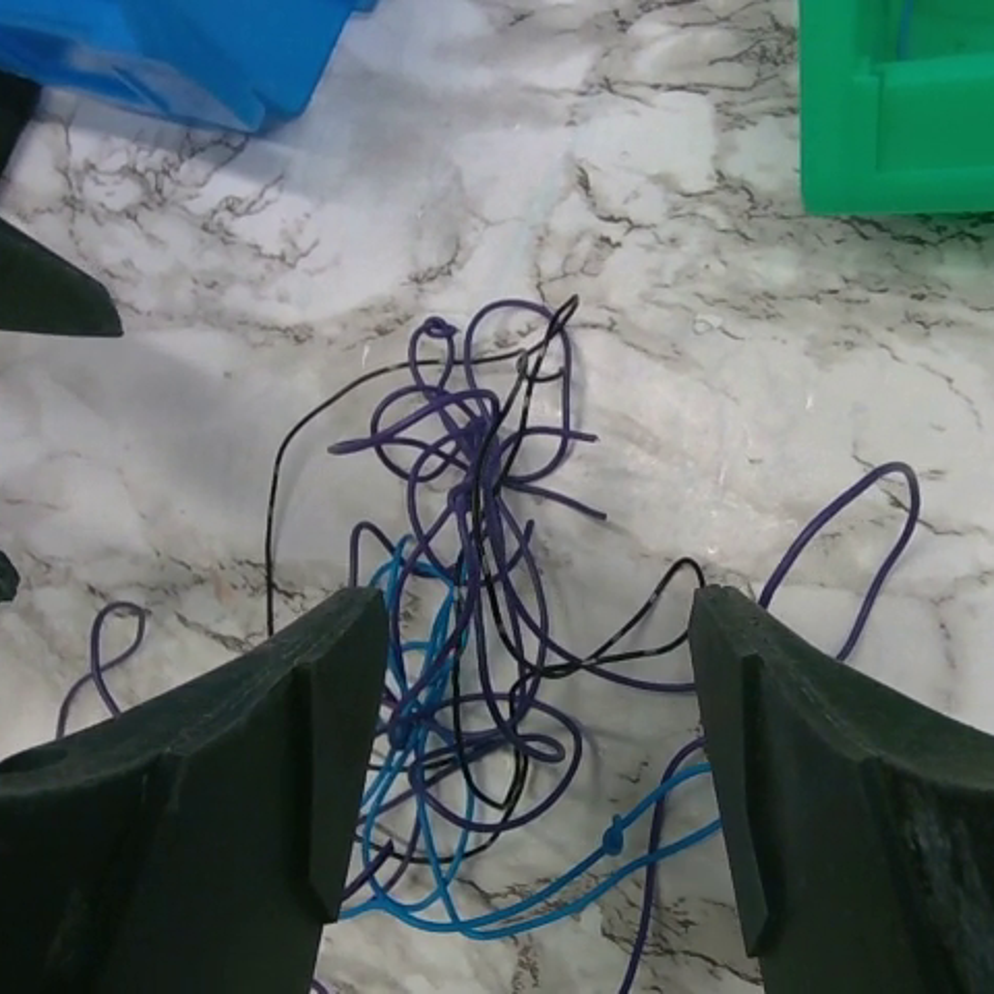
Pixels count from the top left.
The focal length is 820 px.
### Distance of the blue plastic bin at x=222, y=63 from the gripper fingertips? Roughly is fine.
0.19 m

